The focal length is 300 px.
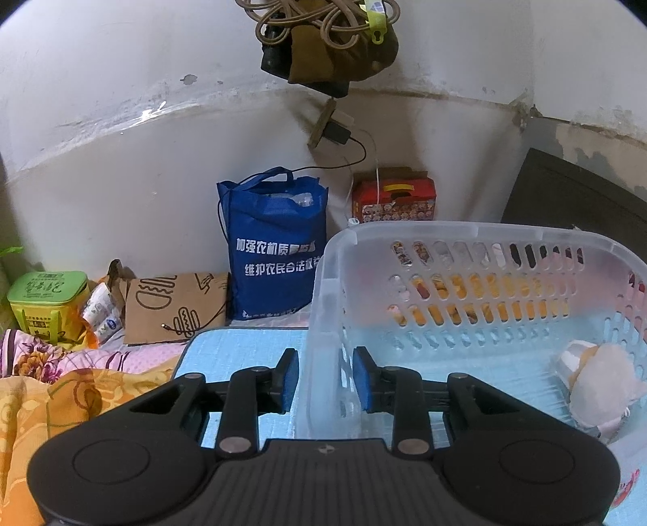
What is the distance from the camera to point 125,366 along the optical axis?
1.794ft

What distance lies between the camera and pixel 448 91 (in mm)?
722

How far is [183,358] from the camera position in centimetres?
27.4

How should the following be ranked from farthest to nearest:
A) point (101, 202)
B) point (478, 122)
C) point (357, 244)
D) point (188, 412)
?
point (478, 122)
point (101, 202)
point (357, 244)
point (188, 412)

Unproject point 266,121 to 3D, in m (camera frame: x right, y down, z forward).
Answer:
(-0.145, -0.418, 0.651)

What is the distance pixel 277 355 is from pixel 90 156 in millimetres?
725

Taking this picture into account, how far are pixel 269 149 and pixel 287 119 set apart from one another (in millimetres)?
89

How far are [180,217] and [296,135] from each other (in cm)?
37.1

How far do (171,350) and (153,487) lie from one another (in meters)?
0.680

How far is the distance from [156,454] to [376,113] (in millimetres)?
865

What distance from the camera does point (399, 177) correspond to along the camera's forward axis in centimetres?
84.3

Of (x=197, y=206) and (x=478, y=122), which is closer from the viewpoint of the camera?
(x=197, y=206)

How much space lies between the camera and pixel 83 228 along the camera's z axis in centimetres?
61.8

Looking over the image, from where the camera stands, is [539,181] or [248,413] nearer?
[248,413]

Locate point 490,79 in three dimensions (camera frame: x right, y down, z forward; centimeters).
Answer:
(56.4, -72.0, 72.1)

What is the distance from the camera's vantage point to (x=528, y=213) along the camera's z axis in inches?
35.58

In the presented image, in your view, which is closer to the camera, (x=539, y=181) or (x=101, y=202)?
(x=101, y=202)

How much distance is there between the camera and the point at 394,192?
0.825 metres

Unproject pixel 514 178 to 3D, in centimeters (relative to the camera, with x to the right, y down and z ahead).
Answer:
(75.5, -44.9, 96.7)

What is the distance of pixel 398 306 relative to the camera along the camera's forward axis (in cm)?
22.1

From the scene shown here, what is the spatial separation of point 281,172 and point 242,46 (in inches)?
13.95

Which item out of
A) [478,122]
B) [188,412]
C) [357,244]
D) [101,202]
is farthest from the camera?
[478,122]

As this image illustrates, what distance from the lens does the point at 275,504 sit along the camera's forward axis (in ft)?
0.142
